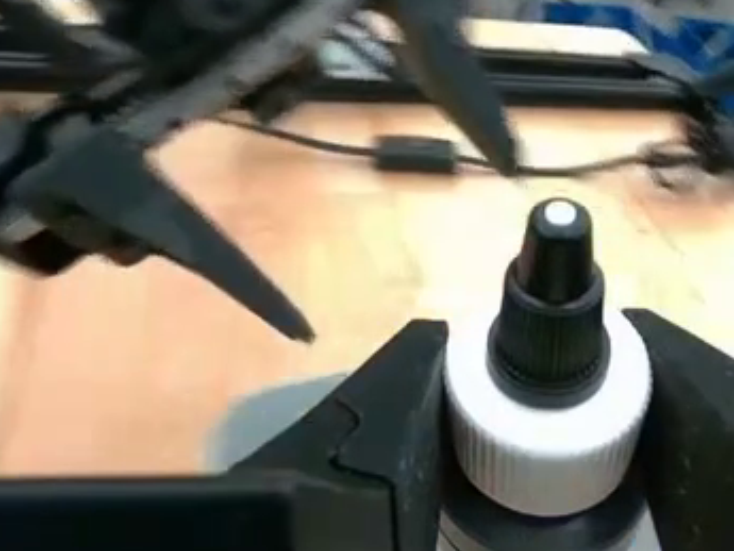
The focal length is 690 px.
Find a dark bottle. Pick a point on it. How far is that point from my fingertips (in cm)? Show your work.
Where the fingertips would meet: at (537, 336), depth ≈ 10.9 cm
Dark bottle: at (545, 362), depth ≈ 8.2 cm
Ahead = object depth − fingertip depth = 8.2 − 10.9 = -2.7 cm
Right of the fingertips ≈ -0.2 cm
Down from the fingertips ≈ -0.2 cm
Straight-line distance = √(ahead² + right² + down²) = √((-2.7)² + (-0.2)² + (-0.2)²) = 2.7 cm
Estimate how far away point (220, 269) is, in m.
0.176
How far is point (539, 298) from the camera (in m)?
0.079
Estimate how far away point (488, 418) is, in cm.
8.3
